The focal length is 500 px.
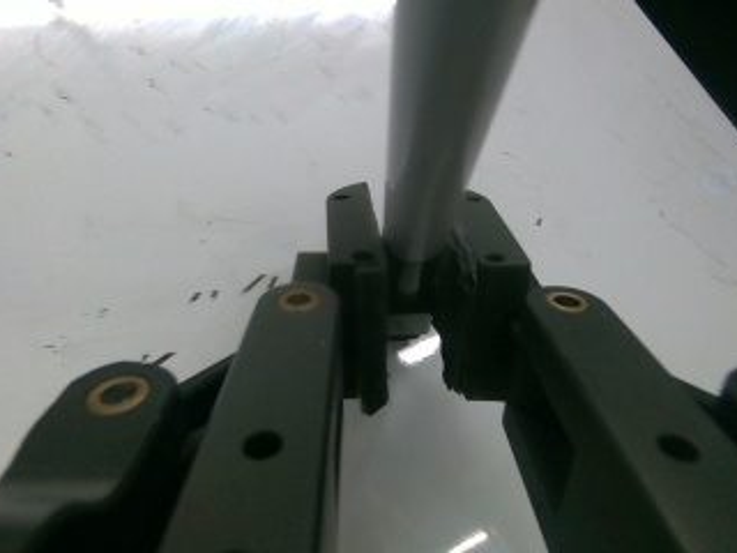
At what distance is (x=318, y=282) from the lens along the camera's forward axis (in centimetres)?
8.9

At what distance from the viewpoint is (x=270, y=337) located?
0.227ft

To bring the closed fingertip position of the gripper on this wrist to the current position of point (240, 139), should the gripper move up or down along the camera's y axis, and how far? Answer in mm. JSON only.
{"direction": "up", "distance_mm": 31}

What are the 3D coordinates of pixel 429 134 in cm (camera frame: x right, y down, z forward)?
(0.8, -1.8, 6.3)

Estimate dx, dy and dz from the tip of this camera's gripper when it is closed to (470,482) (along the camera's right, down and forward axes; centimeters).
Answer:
(1.7, 5.0, 0.1)

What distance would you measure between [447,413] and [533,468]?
39 mm

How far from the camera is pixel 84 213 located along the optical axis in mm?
108

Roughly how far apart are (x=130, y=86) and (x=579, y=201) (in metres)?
0.136

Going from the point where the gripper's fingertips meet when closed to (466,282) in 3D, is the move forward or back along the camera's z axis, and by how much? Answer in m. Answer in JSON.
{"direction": "back", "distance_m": 0.023}

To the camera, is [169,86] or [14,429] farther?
[169,86]

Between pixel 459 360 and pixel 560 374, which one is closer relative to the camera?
pixel 560 374

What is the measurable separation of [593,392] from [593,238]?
0.109m

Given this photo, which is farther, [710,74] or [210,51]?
[710,74]

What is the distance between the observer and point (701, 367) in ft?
0.481

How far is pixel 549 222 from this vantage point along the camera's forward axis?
15.3 cm

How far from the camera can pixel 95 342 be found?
97mm

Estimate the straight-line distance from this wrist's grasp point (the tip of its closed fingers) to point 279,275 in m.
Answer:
0.027

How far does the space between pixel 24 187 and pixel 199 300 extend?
0.144ft

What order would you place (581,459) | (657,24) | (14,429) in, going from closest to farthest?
1. (581,459)
2. (14,429)
3. (657,24)

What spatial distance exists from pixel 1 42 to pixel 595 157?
0.177 m

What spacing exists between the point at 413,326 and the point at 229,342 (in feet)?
0.128

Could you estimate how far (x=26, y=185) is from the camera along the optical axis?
106 millimetres

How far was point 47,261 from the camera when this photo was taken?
101 millimetres

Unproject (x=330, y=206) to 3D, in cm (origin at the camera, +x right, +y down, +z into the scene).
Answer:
(-0.8, -1.4, 10.3)

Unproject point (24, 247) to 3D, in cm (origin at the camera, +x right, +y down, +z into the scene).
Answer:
(-6.9, -0.6, 10.1)

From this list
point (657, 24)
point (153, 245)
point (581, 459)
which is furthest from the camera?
point (657, 24)

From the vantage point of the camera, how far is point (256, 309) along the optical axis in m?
0.075
